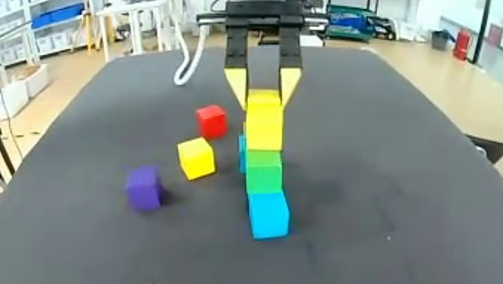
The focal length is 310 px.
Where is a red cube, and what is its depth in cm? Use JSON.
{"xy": [212, 119], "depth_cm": 38.0}
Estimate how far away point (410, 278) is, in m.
0.244
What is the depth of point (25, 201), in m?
0.279
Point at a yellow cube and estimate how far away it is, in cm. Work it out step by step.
Location: (196, 155)
Edge pixels: (190, 139), (203, 176)
Size in the image = sqrt((203 - 190)^2 + (176 - 139)^2) = 39 px
Physical size: about 4.2 cm
Depth = focal length * physical size / size in the image = 310 * 4.2 / 39 = 33.4 cm
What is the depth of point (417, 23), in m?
4.465
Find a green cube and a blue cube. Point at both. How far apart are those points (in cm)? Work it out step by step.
Green cube: pixel (263, 164), depth: about 26.0 cm
Blue cube: pixel (269, 211), depth: about 26.1 cm
Difference across the image: about 4.0 cm
Depth difference = 26.1 - 26.0 = 0.1 cm
Total distance = sqrt(difference across the image^2 + depth difference^2) = sqrt(4.0^2 + 0.1^2) = 4.0 cm
